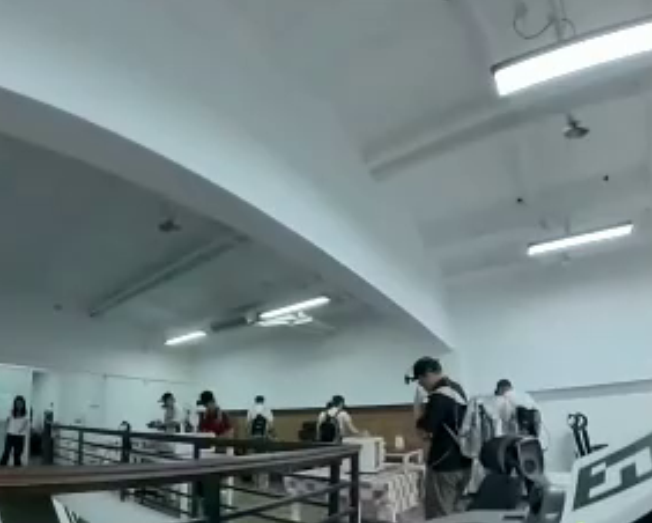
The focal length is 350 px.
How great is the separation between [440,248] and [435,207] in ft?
3.211

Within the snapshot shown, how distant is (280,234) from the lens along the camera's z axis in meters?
2.261

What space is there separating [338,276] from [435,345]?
142.68 inches

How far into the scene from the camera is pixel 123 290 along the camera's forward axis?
558.9 centimetres

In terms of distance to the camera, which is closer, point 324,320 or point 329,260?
point 329,260

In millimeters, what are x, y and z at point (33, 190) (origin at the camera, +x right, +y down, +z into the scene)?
(-3113, -1059, 3181)

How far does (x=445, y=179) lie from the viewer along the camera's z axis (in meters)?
4.817

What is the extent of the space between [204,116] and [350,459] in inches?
92.55

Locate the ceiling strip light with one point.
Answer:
(590, 54)

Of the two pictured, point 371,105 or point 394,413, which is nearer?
point 371,105

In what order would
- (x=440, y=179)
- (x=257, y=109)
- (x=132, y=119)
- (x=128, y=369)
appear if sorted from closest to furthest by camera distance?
1. (x=132, y=119)
2. (x=257, y=109)
3. (x=440, y=179)
4. (x=128, y=369)

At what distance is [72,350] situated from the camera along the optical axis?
510.0cm

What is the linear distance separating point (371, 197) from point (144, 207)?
2.599 m

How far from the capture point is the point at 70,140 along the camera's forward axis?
1.210 metres

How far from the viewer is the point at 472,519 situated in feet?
0.664

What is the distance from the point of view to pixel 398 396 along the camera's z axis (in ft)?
20.144

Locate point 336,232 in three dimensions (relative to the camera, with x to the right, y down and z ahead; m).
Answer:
(0.079, -0.216, 2.870)

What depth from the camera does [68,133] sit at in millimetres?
1180
